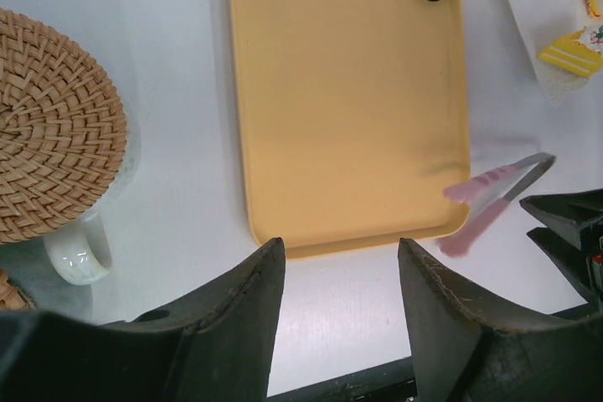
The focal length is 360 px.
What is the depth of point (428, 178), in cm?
35.5
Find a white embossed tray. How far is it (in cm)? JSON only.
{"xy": [548, 18], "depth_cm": 41.9}
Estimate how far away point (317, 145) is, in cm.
30.5
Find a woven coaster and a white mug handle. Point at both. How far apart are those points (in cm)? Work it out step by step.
Woven coaster: at (55, 112), depth ≈ 15.7 cm
White mug handle: at (78, 265), depth ≈ 17.7 cm
Offset in the image plane ≈ 7.1 cm
Depth offset = 17.7 − 15.7 = 2.0 cm
Distance = √(offset in the image plane² + depth offset²) = √(7.1² + 2.0²) = 7.4 cm
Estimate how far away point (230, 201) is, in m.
0.278
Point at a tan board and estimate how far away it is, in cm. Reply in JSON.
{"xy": [352, 87], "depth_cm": 31.7}
